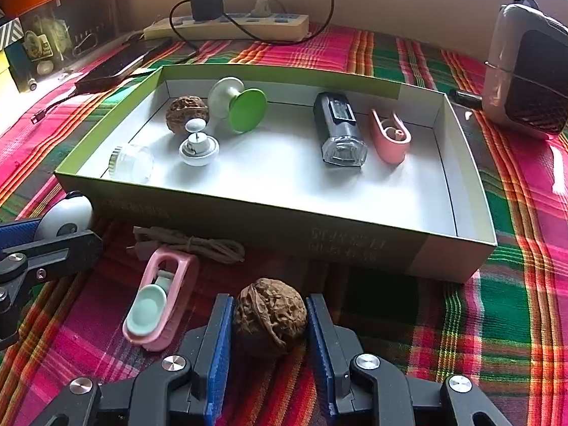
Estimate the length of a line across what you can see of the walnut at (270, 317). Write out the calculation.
Real size ≈ 2.9 cm
Edges: (265, 357), (275, 280)
Size in pixels = sqrt((275 - 265)^2 + (357 - 280)^2) = 78 px
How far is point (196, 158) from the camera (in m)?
0.186
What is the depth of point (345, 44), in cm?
36.5
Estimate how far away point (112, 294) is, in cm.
14.3
